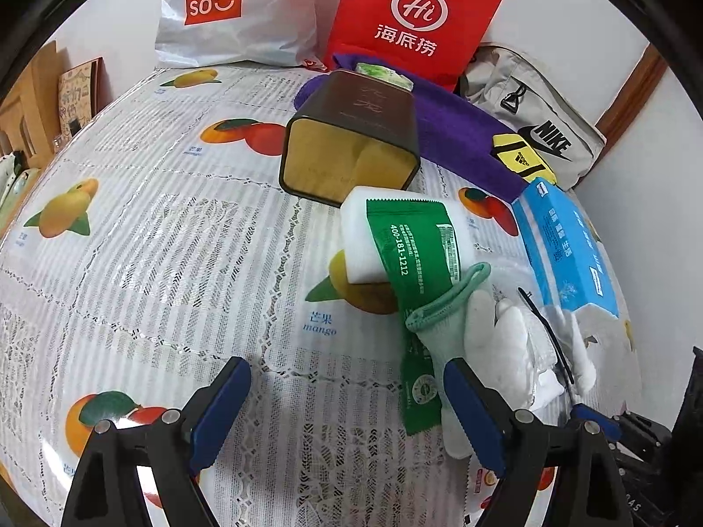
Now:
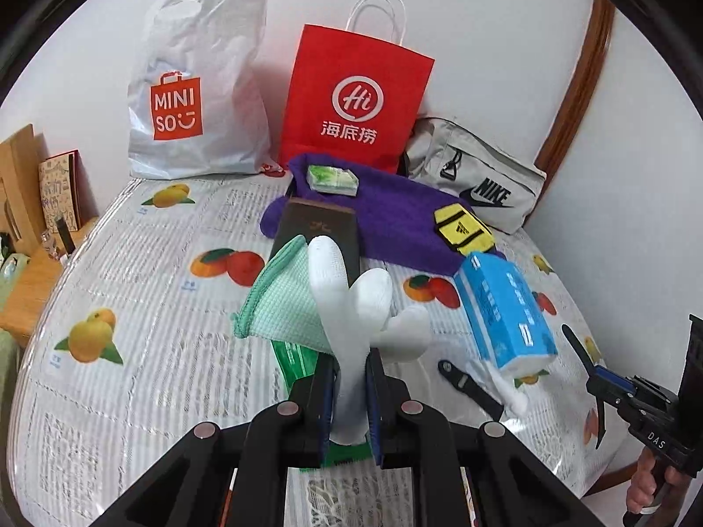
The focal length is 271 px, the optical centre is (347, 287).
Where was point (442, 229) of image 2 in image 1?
[500, 154]
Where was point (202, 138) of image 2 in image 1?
[240, 21]
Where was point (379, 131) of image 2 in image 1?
[439, 44]
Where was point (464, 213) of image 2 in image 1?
[525, 145]
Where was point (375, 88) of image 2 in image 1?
[439, 1]
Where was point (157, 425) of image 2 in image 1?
[106, 312]
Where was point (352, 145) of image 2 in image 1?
[408, 54]
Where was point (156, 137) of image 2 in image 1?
[188, 21]
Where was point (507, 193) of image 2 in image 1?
[567, 144]
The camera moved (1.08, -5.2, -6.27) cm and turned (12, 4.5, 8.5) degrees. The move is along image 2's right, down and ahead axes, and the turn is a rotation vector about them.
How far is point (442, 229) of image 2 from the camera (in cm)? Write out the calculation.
In image 1: (500, 154)
Lens distortion: too large to triangulate
Estimated depth ≈ 41.7 cm
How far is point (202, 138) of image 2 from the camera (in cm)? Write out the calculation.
In image 1: (240, 21)
Lens distortion: too large to triangulate
Estimated depth ≈ 30.2 cm
